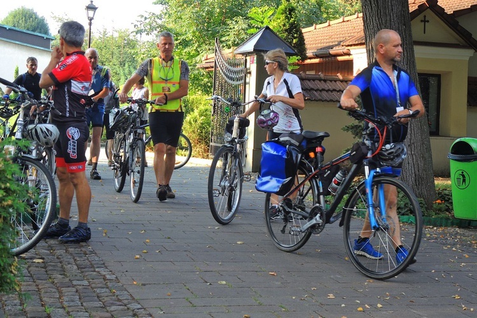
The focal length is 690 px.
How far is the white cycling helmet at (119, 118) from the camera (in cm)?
983.6
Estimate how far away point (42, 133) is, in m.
6.039
